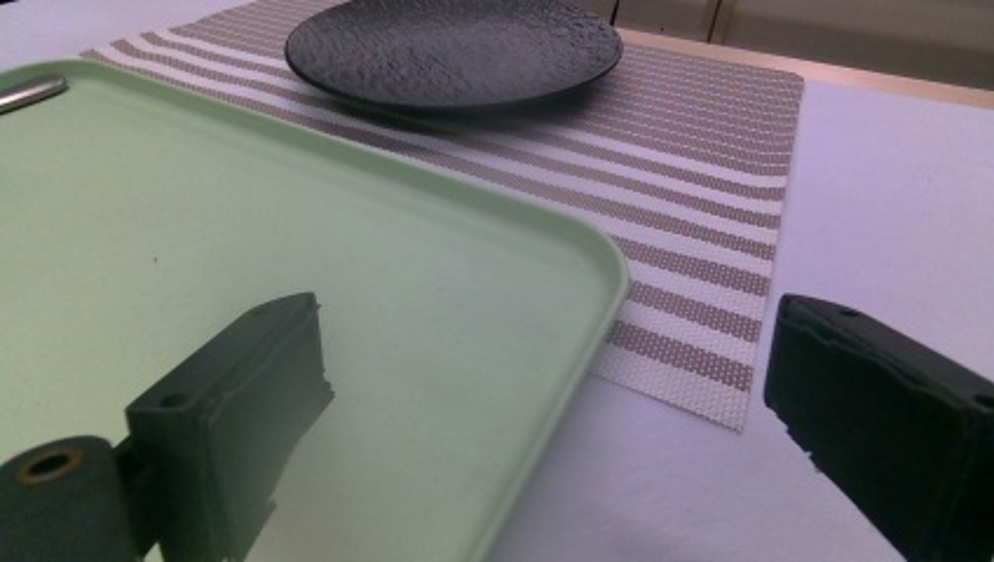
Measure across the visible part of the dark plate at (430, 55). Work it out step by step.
Real size ≈ 19.6 cm
Opposite edges: (287, 55), (620, 55)
Size in the image = 620 - 287 = 333 px
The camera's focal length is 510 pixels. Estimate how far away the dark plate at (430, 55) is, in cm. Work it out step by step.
Distance from the camera = focal length * real size / size in the image = 510 * 19.6 / 333 = 30.0 cm
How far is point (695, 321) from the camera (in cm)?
17.7
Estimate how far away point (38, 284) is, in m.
0.19
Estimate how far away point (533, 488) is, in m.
0.14
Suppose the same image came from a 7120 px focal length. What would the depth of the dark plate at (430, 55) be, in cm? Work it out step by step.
Distance from the camera = focal length * real size / size in the image = 7120 * 19.6 / 333 = 419.1 cm
